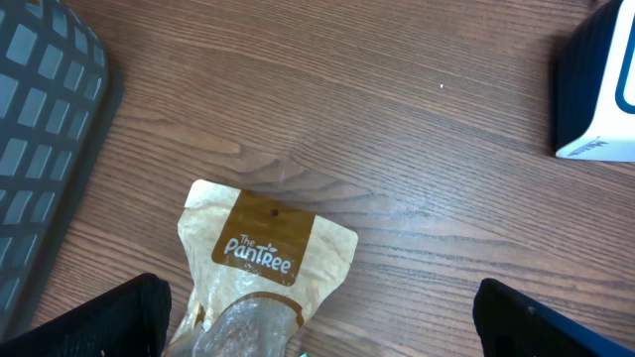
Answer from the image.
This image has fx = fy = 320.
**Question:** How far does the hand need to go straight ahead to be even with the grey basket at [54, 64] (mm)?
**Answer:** Approximately 166 mm.

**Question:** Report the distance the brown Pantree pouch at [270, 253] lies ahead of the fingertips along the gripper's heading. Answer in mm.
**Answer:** About 130 mm along the axis.

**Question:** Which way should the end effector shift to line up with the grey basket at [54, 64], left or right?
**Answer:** It's left for the grey basket at [54, 64].

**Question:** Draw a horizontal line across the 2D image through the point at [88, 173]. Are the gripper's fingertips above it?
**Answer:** No.

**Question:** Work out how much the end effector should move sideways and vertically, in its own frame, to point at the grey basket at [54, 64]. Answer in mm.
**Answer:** The alignment correction needed for the grey basket at [54, 64] in the gripper frame is 186 mm to the left and 46 mm up.

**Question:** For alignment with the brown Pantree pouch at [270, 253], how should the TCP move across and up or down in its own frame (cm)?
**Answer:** The in-plane displacement from the gripper axis to the brown Pantree pouch at [270, 253] amounts to 3.7 cm to the left and 9.1 cm down.

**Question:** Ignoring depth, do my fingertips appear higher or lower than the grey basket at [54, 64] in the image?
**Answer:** In the image, the fingertips appear lower than the grey basket at [54, 64].

